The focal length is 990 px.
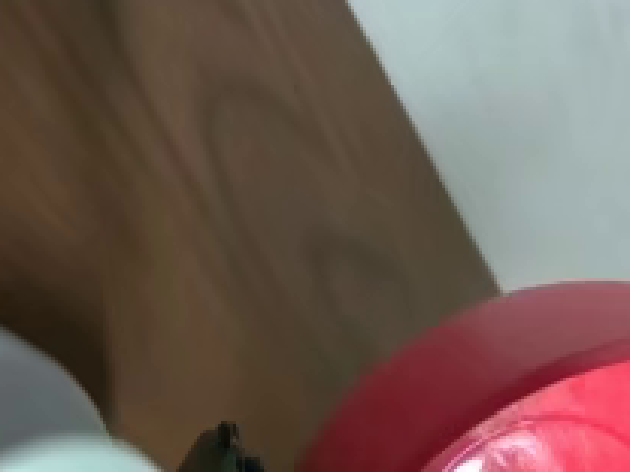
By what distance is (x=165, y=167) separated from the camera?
1.255 feet

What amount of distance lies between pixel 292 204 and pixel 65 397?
0.182 meters

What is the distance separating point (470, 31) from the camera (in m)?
0.464

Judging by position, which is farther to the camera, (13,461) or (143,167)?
(143,167)

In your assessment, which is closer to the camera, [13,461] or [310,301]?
[13,461]

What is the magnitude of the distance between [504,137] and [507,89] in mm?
39

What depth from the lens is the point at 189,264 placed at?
39.9 centimetres

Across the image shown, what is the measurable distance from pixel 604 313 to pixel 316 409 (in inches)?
15.87

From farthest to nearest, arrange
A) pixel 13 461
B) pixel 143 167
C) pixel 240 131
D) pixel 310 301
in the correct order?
pixel 310 301, pixel 240 131, pixel 143 167, pixel 13 461

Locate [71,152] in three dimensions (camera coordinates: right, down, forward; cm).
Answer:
(-8.5, -2.9, 34.2)

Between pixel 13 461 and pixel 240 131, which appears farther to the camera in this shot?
pixel 240 131

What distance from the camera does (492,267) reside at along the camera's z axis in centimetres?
63.1

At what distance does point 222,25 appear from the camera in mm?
404

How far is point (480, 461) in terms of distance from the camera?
0.108m

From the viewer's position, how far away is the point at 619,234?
1.810 feet

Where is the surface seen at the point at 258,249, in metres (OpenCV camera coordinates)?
(-0.025, 0.005, 0.435)

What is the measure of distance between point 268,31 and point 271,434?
181mm

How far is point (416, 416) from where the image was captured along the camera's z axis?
0.084m

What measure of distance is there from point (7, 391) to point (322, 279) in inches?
8.70

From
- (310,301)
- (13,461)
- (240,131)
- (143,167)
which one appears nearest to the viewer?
(13,461)

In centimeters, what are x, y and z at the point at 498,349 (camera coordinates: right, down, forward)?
(1.6, 1.0, 8.8)

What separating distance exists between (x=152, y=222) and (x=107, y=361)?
0.055 metres

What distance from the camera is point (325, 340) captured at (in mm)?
485
